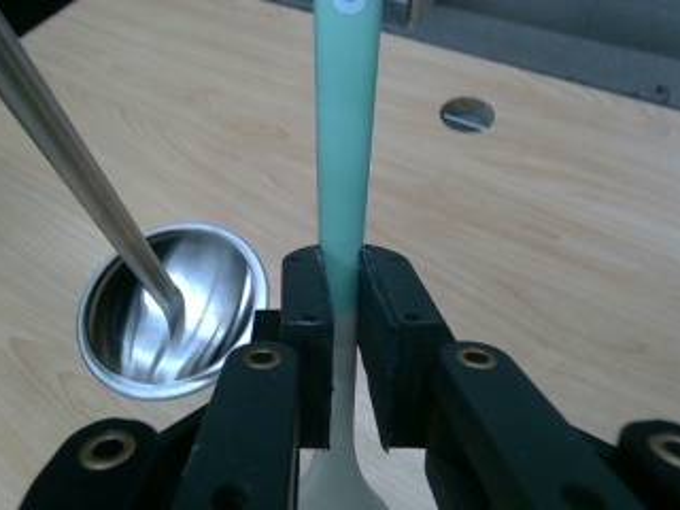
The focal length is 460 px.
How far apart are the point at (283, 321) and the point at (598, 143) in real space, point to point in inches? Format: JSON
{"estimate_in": 16.7}
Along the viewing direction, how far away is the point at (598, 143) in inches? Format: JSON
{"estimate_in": 16.3}
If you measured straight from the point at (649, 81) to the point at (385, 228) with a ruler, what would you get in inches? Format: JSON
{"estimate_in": 52.7}
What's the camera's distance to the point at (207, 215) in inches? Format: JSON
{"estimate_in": 15.3}
